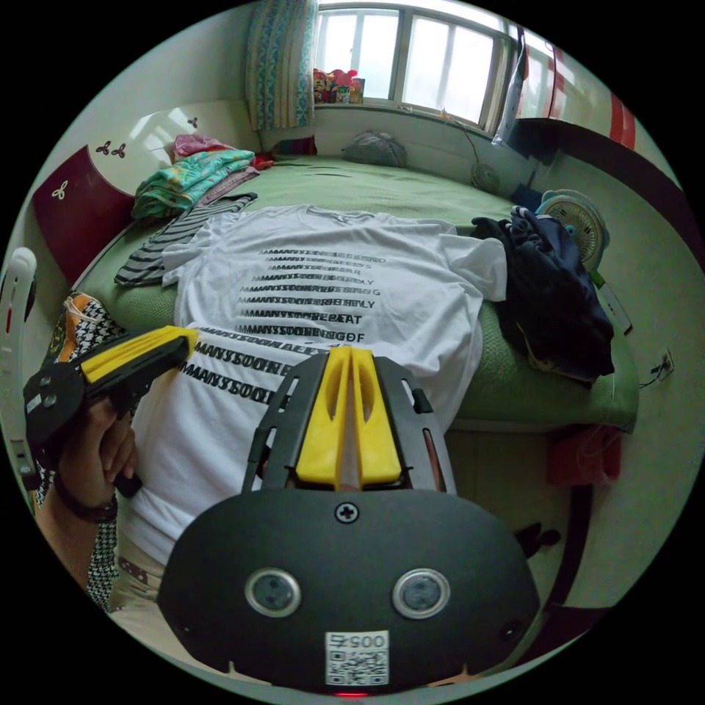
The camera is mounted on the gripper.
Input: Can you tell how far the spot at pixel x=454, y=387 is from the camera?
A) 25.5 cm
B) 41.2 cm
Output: A
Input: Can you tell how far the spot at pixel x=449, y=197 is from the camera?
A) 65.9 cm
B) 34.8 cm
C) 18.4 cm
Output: A
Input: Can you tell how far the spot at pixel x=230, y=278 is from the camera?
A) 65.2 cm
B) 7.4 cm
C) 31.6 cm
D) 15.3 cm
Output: C
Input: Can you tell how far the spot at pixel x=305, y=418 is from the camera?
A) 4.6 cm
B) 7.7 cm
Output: B
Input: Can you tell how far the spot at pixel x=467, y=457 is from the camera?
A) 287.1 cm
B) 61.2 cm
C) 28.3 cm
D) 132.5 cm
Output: B
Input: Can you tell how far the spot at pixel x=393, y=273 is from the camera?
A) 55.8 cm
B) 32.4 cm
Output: B
